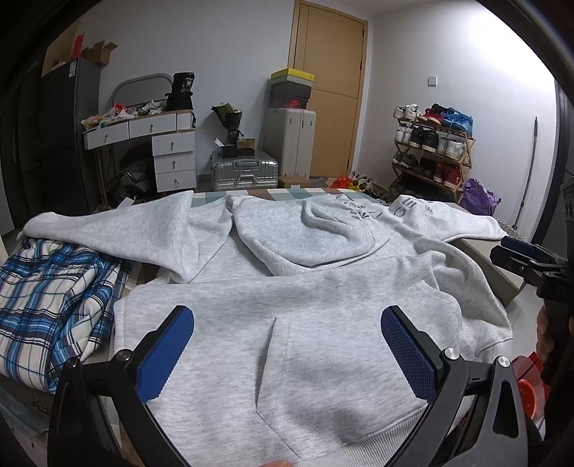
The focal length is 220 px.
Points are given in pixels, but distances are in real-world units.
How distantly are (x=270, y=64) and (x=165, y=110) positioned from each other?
1117 mm

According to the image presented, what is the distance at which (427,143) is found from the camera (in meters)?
1.333

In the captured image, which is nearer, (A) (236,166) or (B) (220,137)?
(A) (236,166)

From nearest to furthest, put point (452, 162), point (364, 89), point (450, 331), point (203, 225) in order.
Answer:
1. point (450, 331)
2. point (203, 225)
3. point (452, 162)
4. point (364, 89)

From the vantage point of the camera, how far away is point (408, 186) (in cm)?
169.8

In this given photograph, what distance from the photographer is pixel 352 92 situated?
6.767ft

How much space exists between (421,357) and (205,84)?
2278mm

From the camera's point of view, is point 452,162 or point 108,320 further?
point 452,162

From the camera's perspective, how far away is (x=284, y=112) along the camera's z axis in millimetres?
1616

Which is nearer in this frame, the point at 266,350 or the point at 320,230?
the point at 266,350

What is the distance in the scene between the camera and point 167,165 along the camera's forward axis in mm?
1462

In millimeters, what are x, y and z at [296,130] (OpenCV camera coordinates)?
(67, -965, 1672)

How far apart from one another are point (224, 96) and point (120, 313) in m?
2.149

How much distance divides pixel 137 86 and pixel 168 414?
224.2cm

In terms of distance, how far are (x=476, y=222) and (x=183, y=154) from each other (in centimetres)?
183.1

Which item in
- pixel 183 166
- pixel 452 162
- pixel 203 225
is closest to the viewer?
pixel 203 225

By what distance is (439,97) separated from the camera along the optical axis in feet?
4.331

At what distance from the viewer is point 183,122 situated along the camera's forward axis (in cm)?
135.3

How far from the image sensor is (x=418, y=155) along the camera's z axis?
5.146 ft

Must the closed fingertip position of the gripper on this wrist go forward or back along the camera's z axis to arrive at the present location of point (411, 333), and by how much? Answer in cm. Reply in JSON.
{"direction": "back", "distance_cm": 4.6}

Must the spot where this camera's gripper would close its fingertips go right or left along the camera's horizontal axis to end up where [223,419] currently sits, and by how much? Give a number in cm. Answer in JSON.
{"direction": "left", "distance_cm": 5.8}

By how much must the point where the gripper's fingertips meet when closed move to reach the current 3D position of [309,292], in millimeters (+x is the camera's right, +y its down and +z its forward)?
(28, 23, 152)

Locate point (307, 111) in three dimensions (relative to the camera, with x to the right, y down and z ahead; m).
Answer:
(0.159, -1.148, 1.628)

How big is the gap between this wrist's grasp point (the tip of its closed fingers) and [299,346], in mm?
114

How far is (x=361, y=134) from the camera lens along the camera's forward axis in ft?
7.810

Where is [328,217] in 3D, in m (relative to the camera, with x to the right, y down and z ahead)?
(0.085, -0.065, 0.469)

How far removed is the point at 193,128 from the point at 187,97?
0.268 m
